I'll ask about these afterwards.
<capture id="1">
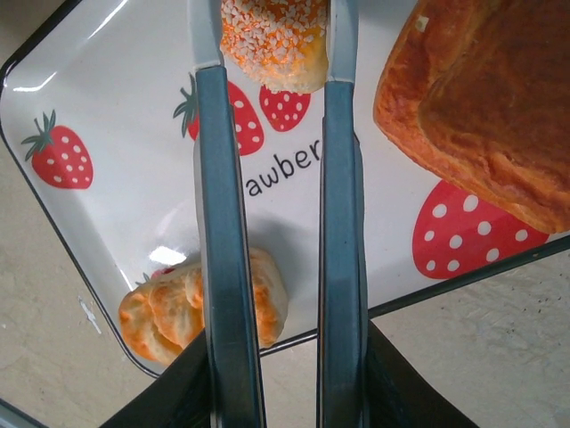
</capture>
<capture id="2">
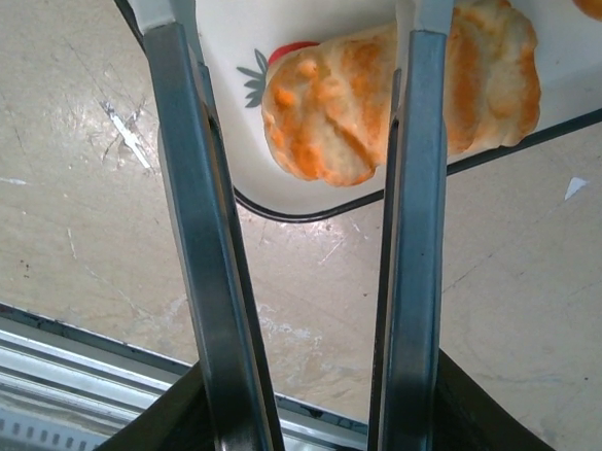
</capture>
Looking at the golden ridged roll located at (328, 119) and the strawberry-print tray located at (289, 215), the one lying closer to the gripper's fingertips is the golden ridged roll.
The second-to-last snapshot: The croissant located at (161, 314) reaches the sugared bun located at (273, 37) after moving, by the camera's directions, 72 mm right, 125 mm up and 88 mm back.
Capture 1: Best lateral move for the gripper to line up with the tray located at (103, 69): left.
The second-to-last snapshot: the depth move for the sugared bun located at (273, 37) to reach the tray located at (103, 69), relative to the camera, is farther
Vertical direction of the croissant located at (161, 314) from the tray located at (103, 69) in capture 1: down
